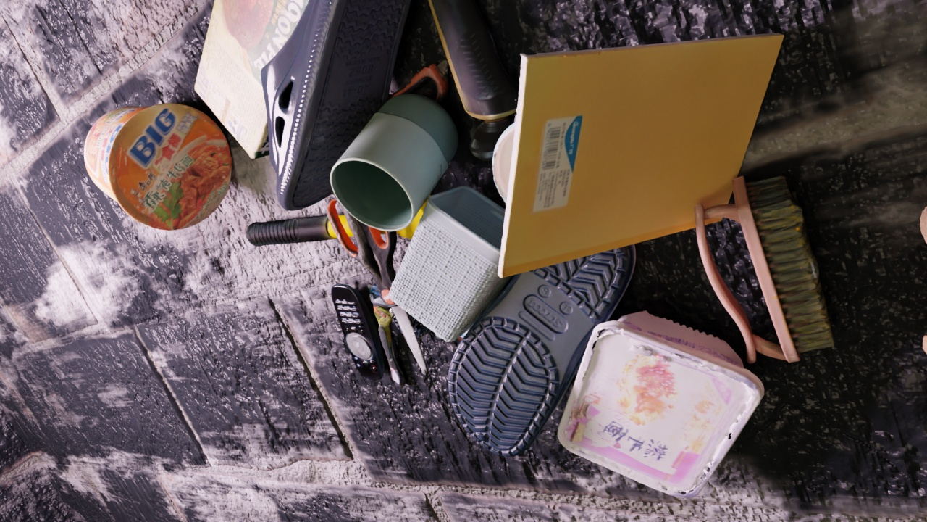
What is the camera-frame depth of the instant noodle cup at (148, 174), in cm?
81.5
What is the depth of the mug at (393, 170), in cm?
60.9
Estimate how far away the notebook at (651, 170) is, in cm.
43.8
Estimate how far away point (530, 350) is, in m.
0.571
